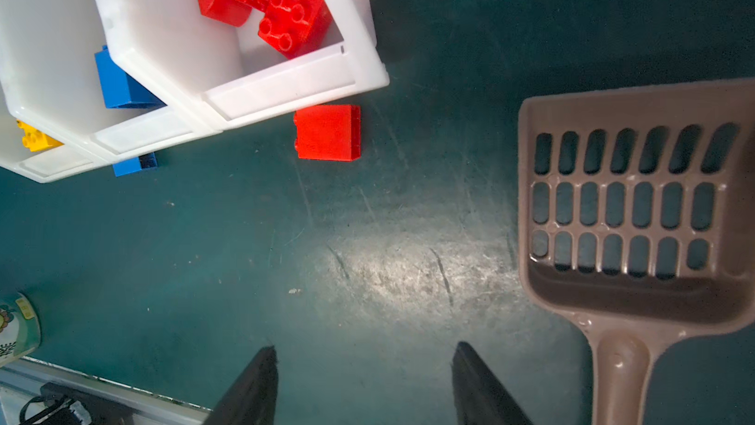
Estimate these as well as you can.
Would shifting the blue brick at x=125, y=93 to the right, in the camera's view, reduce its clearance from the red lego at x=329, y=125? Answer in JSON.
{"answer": "yes"}
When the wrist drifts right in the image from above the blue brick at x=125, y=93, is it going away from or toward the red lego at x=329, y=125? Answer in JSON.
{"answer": "toward"}
